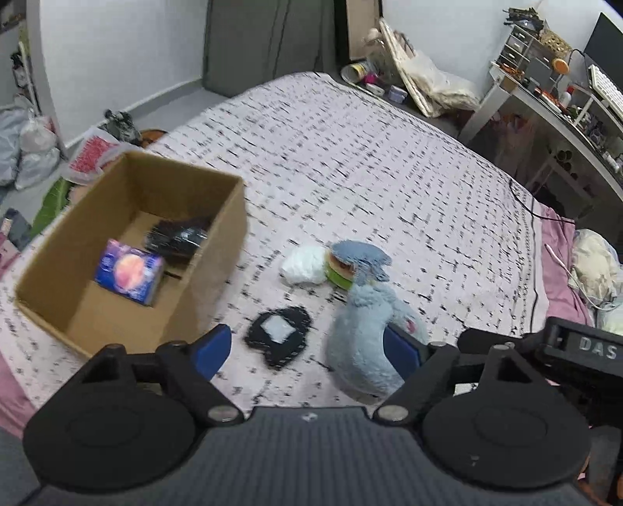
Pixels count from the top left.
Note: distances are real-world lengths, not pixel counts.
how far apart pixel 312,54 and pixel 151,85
31.8 inches
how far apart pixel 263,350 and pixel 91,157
41.9 inches
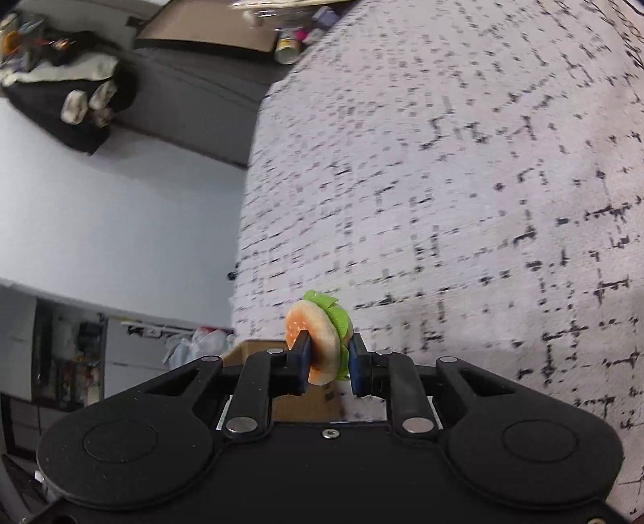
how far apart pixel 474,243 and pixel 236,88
50.0 inches
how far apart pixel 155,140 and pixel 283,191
53.1 inches
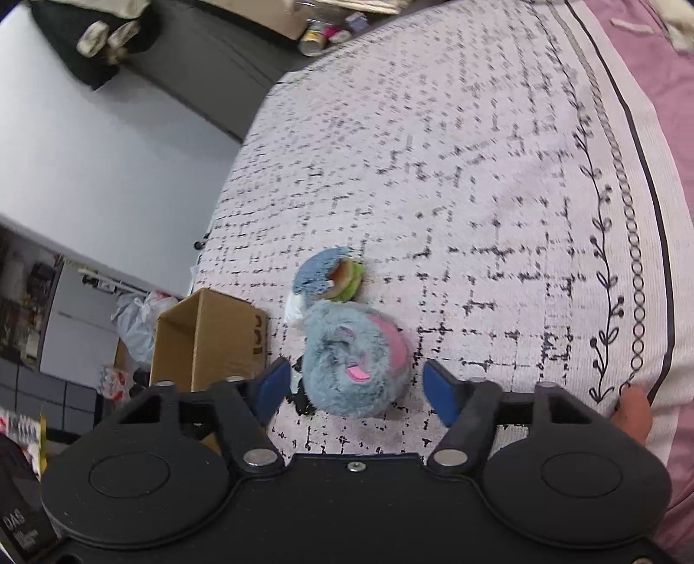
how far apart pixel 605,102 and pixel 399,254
10.3 inches
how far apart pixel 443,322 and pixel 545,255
3.7 inches
